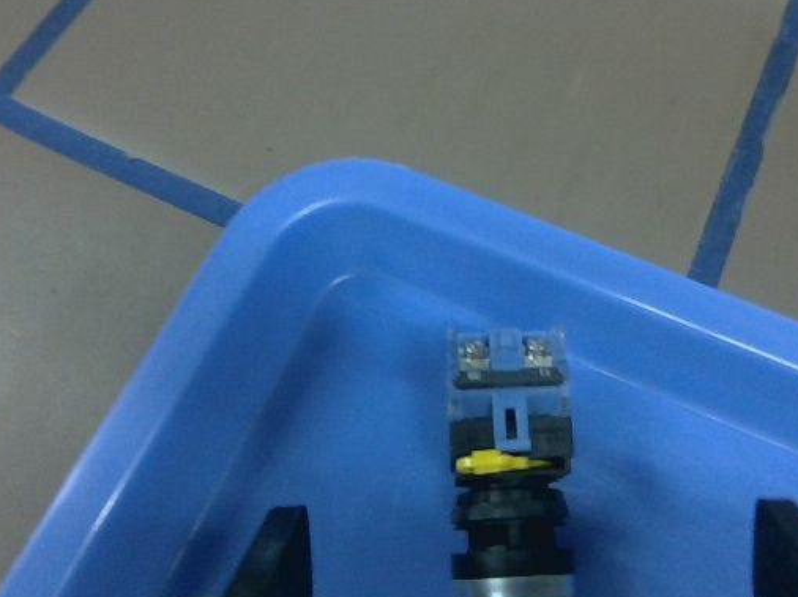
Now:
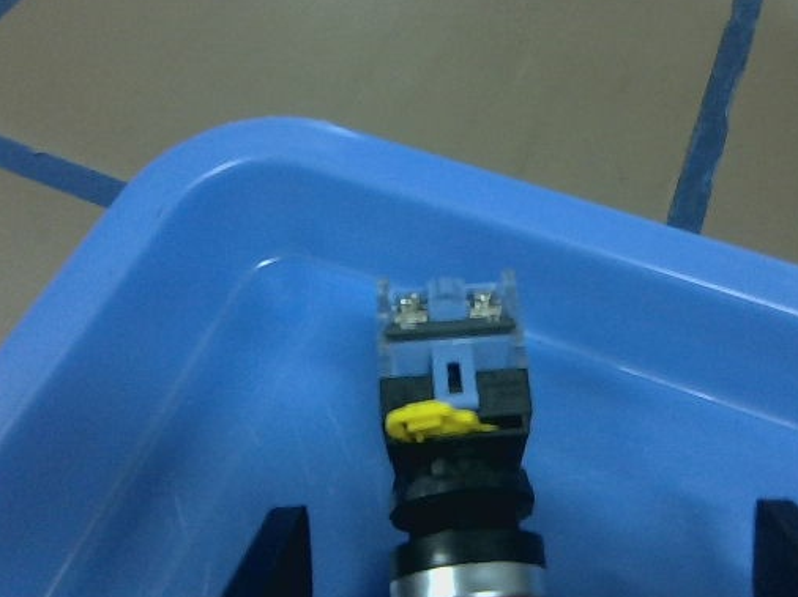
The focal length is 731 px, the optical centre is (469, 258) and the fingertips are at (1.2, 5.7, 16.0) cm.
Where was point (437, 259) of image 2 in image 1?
[496, 291]
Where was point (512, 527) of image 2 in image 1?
[550, 545]
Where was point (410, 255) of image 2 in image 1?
[472, 285]
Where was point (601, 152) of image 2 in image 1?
[643, 175]
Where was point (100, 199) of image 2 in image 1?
[191, 206]
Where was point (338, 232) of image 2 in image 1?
[408, 259]
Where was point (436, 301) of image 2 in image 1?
[496, 351]
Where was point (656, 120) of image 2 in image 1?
[697, 144]
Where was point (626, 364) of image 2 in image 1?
[653, 386]
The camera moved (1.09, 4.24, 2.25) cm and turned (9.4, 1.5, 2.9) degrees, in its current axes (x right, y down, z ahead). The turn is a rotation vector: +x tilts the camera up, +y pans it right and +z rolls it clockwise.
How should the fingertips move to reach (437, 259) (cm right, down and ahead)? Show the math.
Same point in image 1: (496, 291)
Lens distortion: small
Corrected for the turn = (496, 291) rotated by (-9.4, -1.5, -2.9) degrees = (482, 412)
Parallax in y = 412 - 259 = 153 px
Pixels from centre = 412 - 258 = 154 px
Depth = (focal length * move down - pixels from centre * move ahead) / parallax = (731 * 4.24 - 154 * 2.25) / 153 = (3099.44 - 346.5) / 153 = 2752.94 / 153 = 18.0 cm
Right of the camera = (x - centre x) * depth / focal length = (437 - 469) * 18.0 / 731 = -0.8 cm
Down from the camera = (y - centre y) * depth / focal length = (259 - 258) * 18.0 / 731 = 0.0 cm
From the fingertips = (right, down, depth) - fingertips = (-0.8, 0.0, 18.0) - (1.2, 5.7, 16.0) = (-2.0, -5.7, 2.0) cm
Between the fingers? no
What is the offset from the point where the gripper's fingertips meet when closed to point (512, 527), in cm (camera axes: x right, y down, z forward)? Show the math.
Same point in image 1: (550, 545)
Lens distortion: small
Corrected for the turn = (550, 545) rotated by (-9.4, -1.5, -2.9) degrees = (555, 689)
Parallax in y = 689 - 527 = 162 px
Pixels from centre = 689 - 258 = 431 px
Depth = (focal length * move down - pixels from centre * move ahead) / parallax = (731 * 4.24 - 431 * 2.25) / 162 = (3099.44 - 969.75) / 162 = 2129.69 / 162 = 13.1 cm
Right of the camera = (x - centre x) * depth / focal length = (512 - 469) * 13.1 / 731 = 0.8 cm
Down from the camera = (y - centre y) * depth / focal length = (527 - 258) * 13.1 / 731 = 4.8 cm
From the fingertips = (right, down, depth) - fingertips = (0.8, 4.8, 13.1) - (1.2, 5.7, 16.0) = (-0.4, -0.9, -2.9) cm
Between the fingers? maybe
